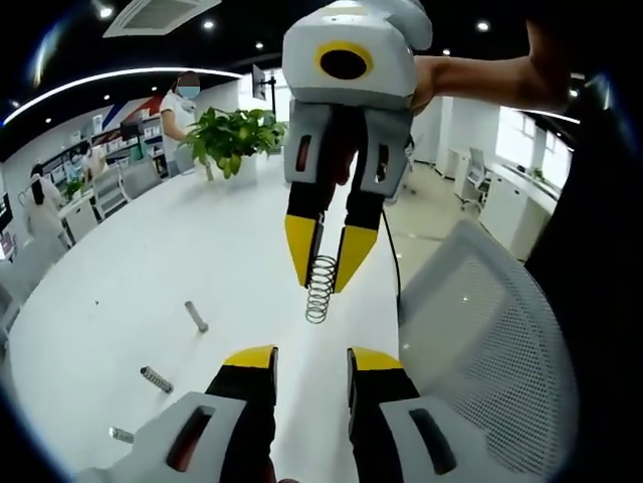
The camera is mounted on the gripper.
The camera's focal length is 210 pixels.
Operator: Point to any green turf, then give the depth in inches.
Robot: not in frame
